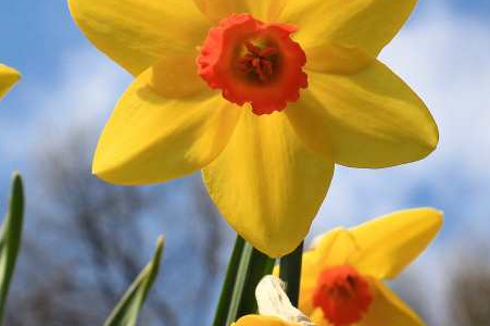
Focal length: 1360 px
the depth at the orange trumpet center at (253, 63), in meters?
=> 0.290 m
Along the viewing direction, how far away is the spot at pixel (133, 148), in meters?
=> 0.294 m
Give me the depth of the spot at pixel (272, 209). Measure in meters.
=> 0.289 m
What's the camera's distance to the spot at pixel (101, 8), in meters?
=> 0.295 m
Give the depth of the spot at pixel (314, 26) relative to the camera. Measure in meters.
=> 0.301 m
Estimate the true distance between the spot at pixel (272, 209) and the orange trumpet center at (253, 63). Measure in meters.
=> 0.031 m
